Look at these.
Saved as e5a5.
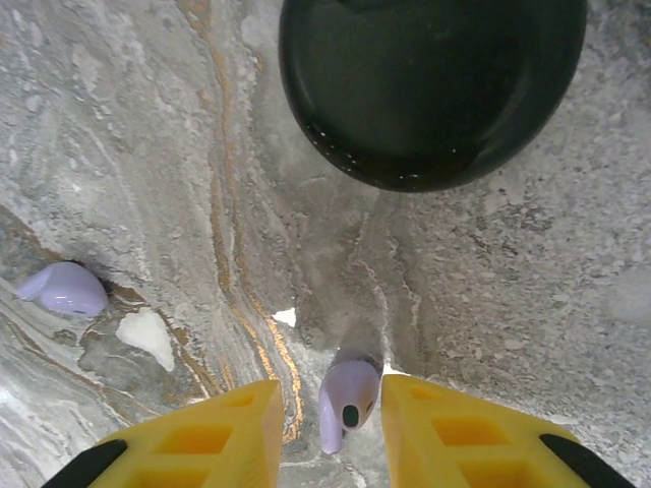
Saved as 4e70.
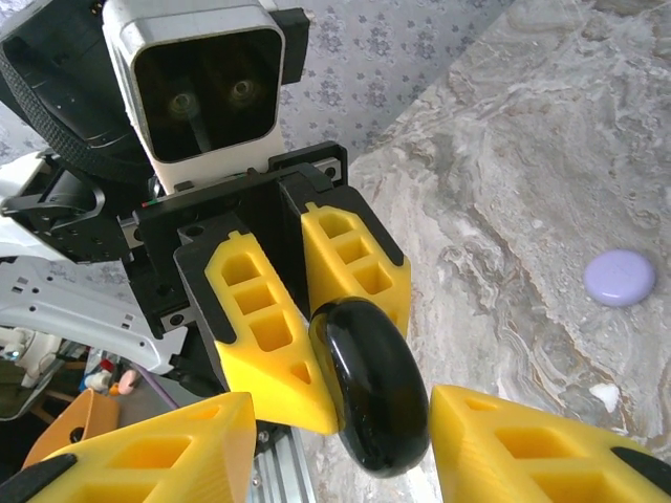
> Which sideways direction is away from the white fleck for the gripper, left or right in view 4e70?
left
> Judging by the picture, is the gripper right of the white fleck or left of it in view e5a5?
right
